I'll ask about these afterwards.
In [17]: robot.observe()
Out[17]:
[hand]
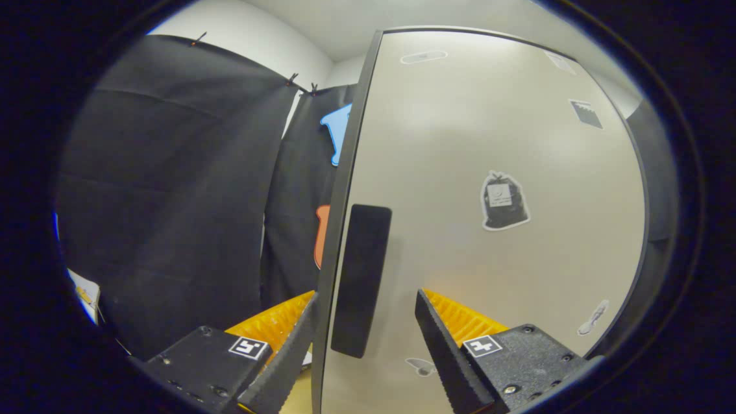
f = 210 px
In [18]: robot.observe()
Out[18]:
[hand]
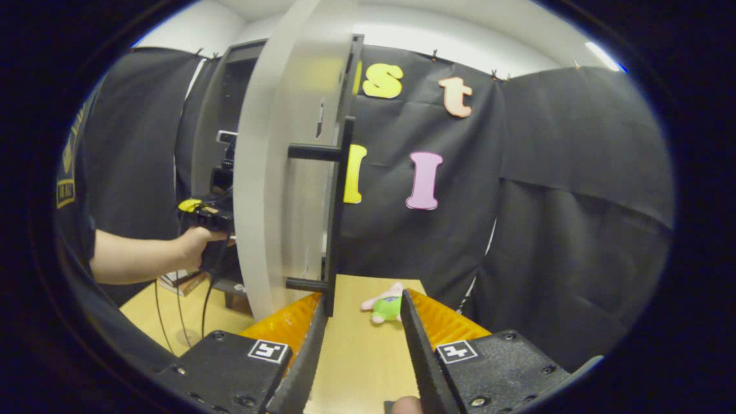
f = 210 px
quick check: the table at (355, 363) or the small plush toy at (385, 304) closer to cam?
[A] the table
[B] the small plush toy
[A]
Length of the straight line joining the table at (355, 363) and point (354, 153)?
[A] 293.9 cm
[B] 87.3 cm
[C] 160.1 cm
[B]
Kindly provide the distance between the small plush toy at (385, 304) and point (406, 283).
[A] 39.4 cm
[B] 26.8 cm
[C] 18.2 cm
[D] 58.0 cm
[B]
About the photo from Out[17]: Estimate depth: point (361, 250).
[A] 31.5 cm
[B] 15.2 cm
[B]
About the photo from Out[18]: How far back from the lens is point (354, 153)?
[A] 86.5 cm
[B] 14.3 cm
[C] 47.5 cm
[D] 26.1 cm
[A]
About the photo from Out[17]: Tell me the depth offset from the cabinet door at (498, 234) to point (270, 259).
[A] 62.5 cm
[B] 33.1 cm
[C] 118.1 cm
[A]
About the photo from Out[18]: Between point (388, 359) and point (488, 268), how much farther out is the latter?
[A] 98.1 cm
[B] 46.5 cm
[B]
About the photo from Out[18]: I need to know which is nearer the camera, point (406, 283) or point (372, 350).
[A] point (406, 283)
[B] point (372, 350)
[B]
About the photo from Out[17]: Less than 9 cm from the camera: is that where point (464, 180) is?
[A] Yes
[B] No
[B]
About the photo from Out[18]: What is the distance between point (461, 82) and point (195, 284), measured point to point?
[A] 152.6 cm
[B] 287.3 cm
[A]
